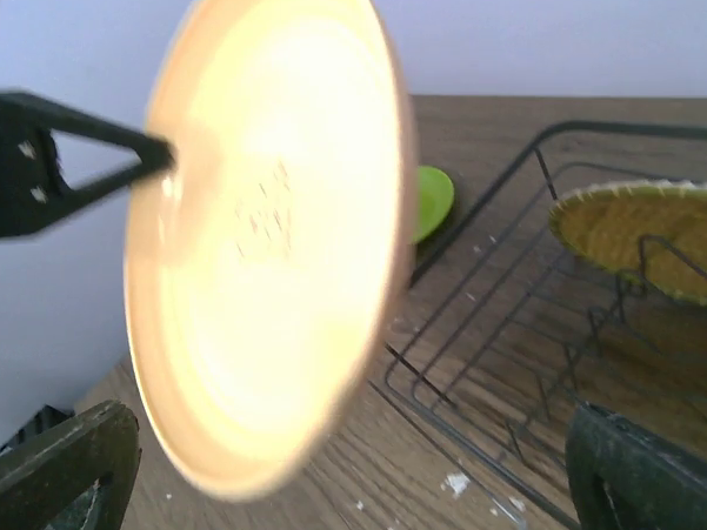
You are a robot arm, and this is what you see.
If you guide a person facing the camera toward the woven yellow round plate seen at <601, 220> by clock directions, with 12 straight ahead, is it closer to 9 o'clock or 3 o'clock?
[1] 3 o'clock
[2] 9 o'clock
2
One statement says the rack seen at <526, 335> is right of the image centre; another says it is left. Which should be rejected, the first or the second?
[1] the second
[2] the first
1
